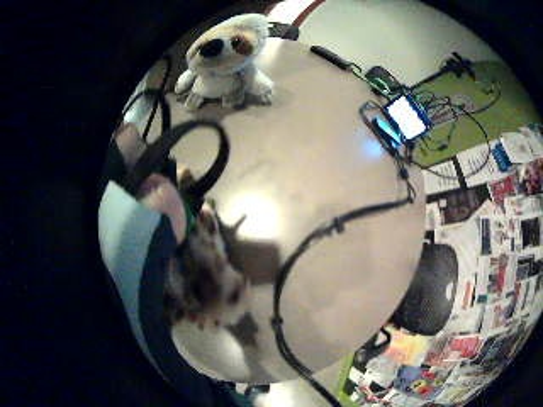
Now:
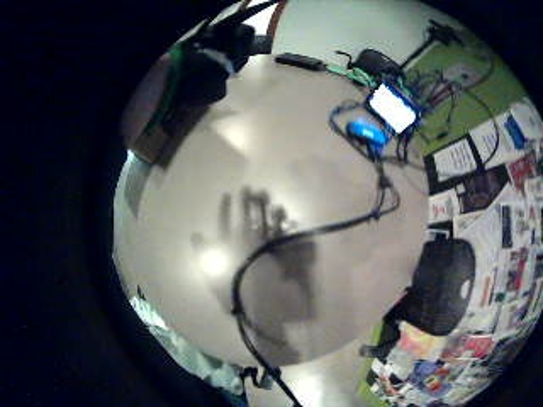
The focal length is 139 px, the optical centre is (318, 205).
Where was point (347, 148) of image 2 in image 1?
[375, 138]
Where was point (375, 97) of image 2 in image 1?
[394, 104]
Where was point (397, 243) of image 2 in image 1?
[413, 235]
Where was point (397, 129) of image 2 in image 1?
[407, 136]
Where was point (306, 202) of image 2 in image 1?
[348, 173]
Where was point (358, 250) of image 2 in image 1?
[389, 235]
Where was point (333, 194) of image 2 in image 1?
[369, 172]
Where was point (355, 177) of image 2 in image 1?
[383, 164]
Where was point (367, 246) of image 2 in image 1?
[395, 233]
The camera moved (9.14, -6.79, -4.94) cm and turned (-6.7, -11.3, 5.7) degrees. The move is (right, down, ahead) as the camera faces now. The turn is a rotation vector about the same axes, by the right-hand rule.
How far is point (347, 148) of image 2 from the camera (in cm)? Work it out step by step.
Same point in image 1: (375, 138)
Lens distortion: too large to triangulate
Depth by eye: about 25.8 cm
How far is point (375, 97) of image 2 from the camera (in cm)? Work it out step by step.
Same point in image 1: (394, 104)
Lens distortion: too large to triangulate
Depth by eye: about 27.3 cm
